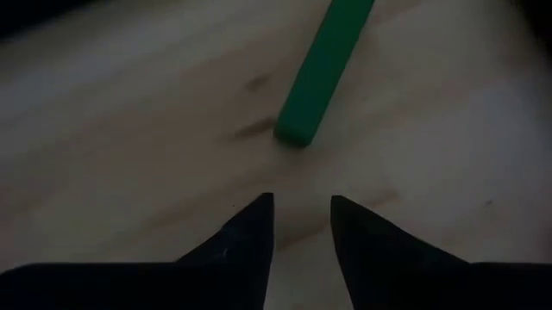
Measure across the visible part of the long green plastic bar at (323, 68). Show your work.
Real size: about 1.6 cm
Opposite edges: (304, 60), (341, 77)
Apparent size = sqrt((341 - 304)^2 + (77 - 60)^2) = 41 px
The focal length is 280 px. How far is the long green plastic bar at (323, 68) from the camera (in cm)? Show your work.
Depth = focal length * real size / apparent size = 280 * 1.6 / 41 = 10.9 cm
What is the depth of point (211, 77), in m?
0.126
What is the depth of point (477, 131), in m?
0.124
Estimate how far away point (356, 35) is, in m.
0.116
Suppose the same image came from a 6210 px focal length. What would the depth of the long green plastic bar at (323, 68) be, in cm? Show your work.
Depth = focal length * real size / apparent size = 6210 * 1.6 / 41 = 242.3 cm
